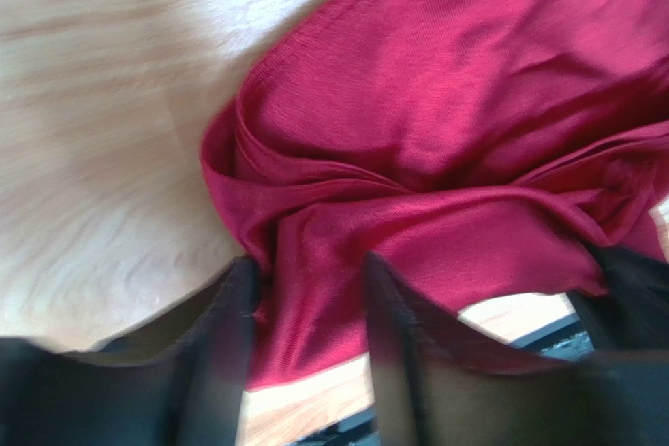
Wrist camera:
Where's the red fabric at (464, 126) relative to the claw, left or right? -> right
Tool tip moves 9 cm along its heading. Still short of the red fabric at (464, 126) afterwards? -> no
